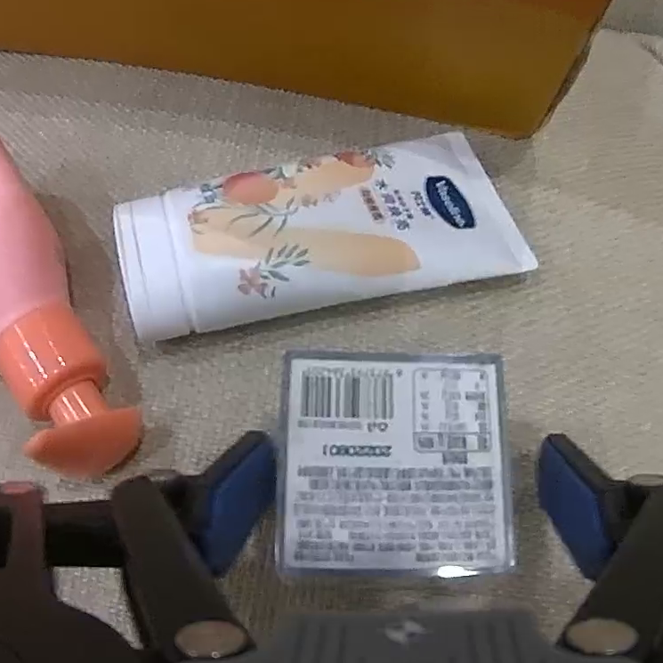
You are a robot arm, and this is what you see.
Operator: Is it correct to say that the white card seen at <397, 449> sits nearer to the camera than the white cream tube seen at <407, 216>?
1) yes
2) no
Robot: 1
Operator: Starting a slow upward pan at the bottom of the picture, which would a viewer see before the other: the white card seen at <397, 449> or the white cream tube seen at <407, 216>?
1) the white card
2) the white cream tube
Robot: 1
